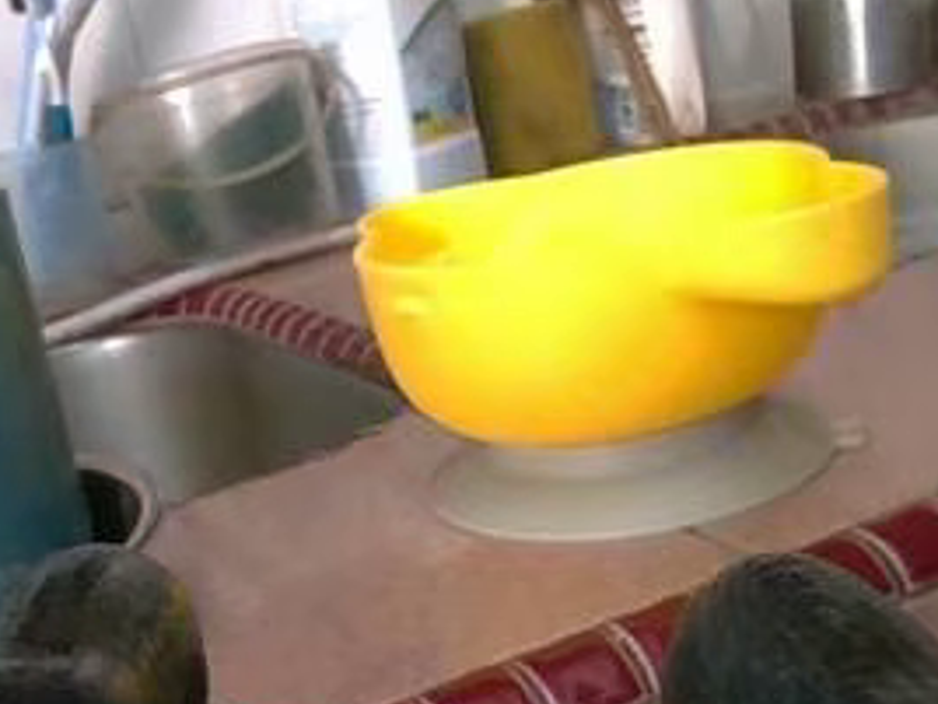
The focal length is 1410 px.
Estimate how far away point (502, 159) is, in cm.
81.5
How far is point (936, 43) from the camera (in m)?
0.85
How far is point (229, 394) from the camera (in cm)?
64.8
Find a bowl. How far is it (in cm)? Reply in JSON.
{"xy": [610, 299], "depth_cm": 27.9}
